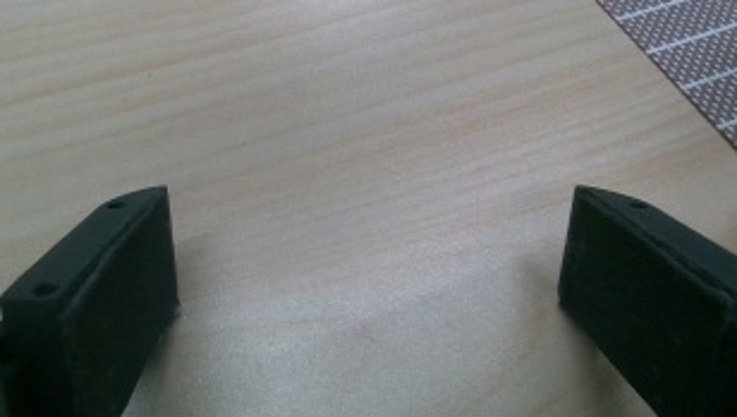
I need to know which is nearer the camera, the spot at pixel [446, 44] or the spot at pixel [680, 343]. Reply in plain English. Answer: The spot at pixel [680, 343], it seems.
Depth estimate for the spot at pixel [376, 82], please. Reply in plain English. Answer: Around 5.1 in.
Which is closest to the camera between the spot at pixel [628, 264] and the spot at pixel [508, 147]? Reply in plain English. Answer: Looks like the spot at pixel [628, 264].
is the camera less than 3 in away from the spot at pixel [20, 200] Answer: nope
